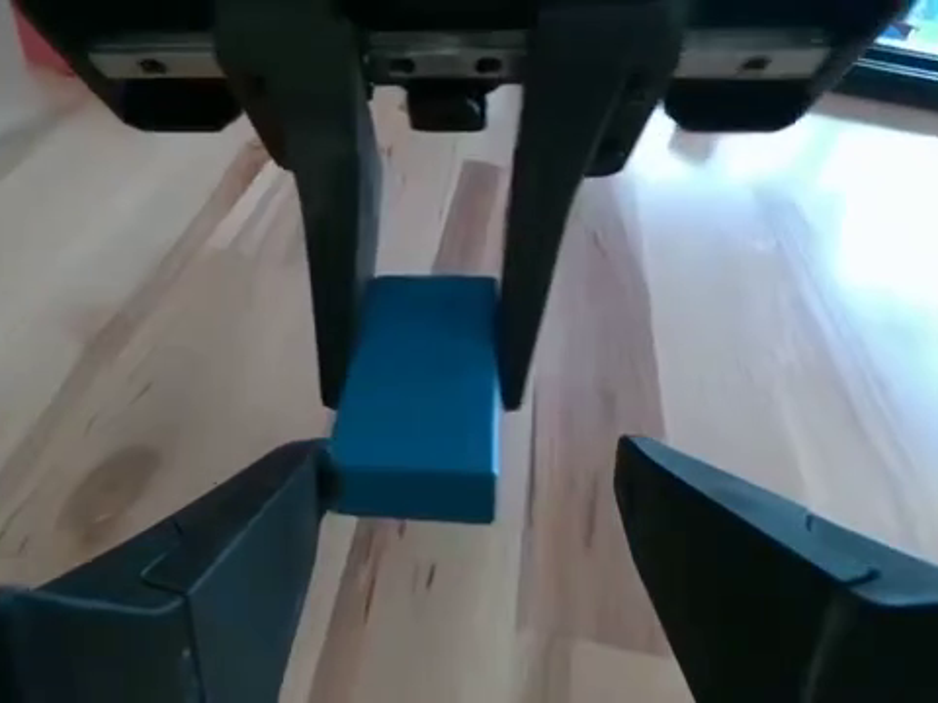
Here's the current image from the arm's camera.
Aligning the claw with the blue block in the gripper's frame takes 1 cm to the left and 0 cm up.
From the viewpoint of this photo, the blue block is 11 cm away.
